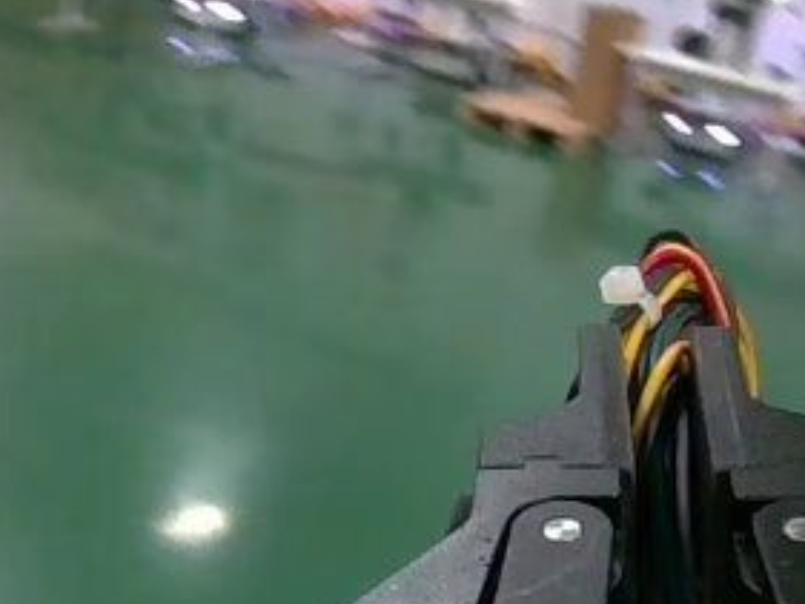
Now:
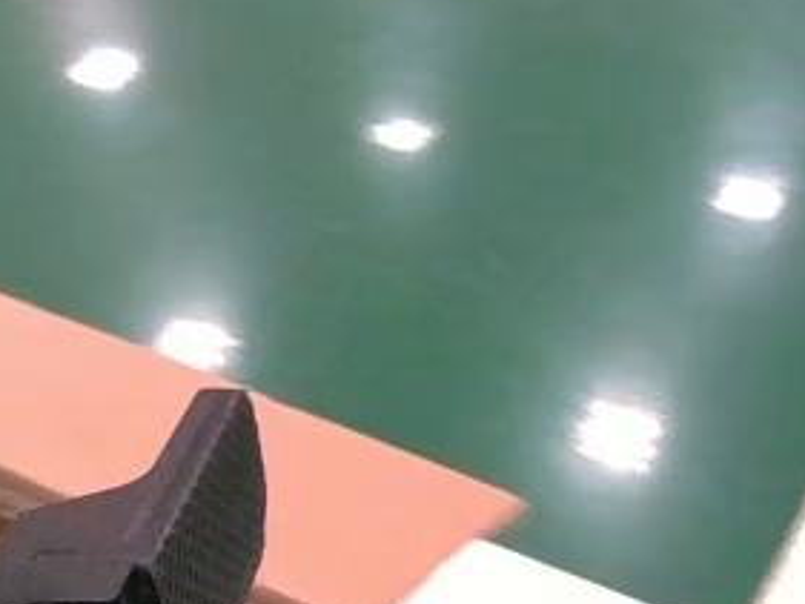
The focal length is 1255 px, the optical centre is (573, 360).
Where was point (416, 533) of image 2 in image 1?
out of view
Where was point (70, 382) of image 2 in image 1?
out of view
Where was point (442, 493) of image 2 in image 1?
out of view
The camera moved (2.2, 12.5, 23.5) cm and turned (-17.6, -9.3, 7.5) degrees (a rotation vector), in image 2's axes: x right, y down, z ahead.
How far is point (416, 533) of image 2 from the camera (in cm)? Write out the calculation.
Match in image 1: out of view, so can't triangulate
Depth by eye ~ 51.6 cm
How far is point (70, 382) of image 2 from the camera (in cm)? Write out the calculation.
Match in image 1: out of view, so can't triangulate
Depth by eye ~ 58.8 cm
